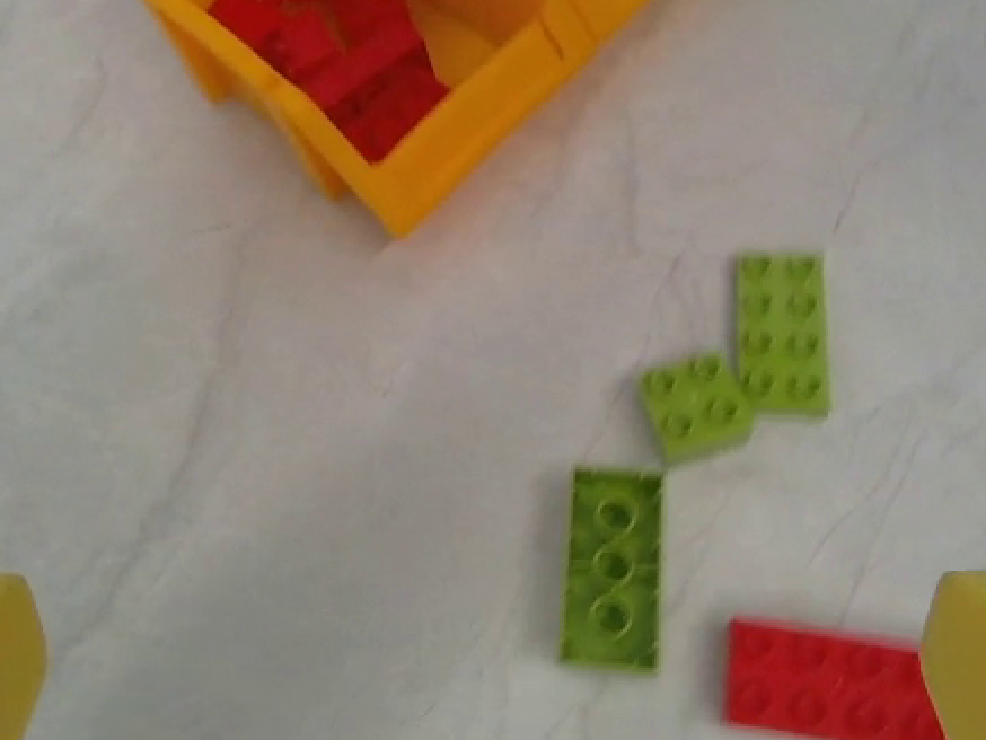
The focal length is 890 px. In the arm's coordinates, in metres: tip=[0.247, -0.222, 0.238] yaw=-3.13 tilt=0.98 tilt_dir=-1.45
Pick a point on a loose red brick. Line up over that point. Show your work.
Loose red brick: at (831, 684)
Spot straight below the gripper: (587, 734)
Error right in the image ≈ 0.074 m
Error up in the image ≈ 0.011 m
Image right, in the arm's axes = (cos(yaw), sin(yaw)) = (cos(-3.13), sin(-3.13)) = (-1.000, -0.012)
Image up, in the arm's axes = (-sin(yaw), cos(yaw)) = (0.012, -1.000)
Move = error right * image right + error up * image up = 0.074 * (-1.000, -0.012) + 0.011 * (0.012, -1.000) = (-0.074, -0.012) m
Target = tip + move = (0.247, -0.222) + (-0.074, -0.012) = (0.173, -0.234) m
Length of the move = sqrt((-0.074)^2 + (-0.012)^2) = 0.075 m
Lined up before the move (within 0.02 m)? 0.075 >= 0.02, so no
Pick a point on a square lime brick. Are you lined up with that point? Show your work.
Square lime brick: at (696, 407)
Spot straight below the gripper: (587, 734)
Error right in the image ≈ 0.045 m
Error up in the image ≈ 0.100 m
Image right, in the arm's axes = (cos(yaw), sin(yaw)) = (cos(-3.13), sin(-3.13)) = (-1.000, -0.012)
Image up, in the arm's axes = (-sin(yaw), cos(yaw)) = (0.012, -1.000)
Move = error right * image right + error up * image up = 0.045 * (-1.000, -0.012) + 0.100 * (0.012, -1.000) = (-0.044, -0.101) m
Target = tip + move = (0.247, -0.222) + (-0.044, -0.101) = (0.203, -0.323) m
Length of the move = sqrt((-0.044)^2 + (-0.101)^2) = 0.110 m
Lined up (within 0.02 m)? 0.110 >= 0.02, so no
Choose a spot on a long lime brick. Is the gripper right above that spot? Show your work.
Long lime brick: at (612, 565)
Spot straight below the gripper: (587, 734)
Error right in the image ≈ 0.013 m
Error up in the image ≈ 0.048 m
Image right, in the arm's axes = (cos(yaw), sin(yaw)) = (cos(-3.13), sin(-3.13)) = (-1.000, -0.012)
Image up, in the arm's axes = (-sin(yaw), cos(yaw)) = (0.012, -1.000)
Move = error right * image right + error up * image up = 0.013 * (-1.000, -0.012) + 0.048 * (0.012, -1.000) = (-0.012, -0.048) m
Target = tip + move = (0.247, -0.222) + (-0.012, -0.048) = (0.235, -0.270) m
Length of the move = sqrt((-0.012)^2 + (-0.048)^2) = 0.049 m
Lined up (within 0.02 m)? 0.049 >= 0.02, so no
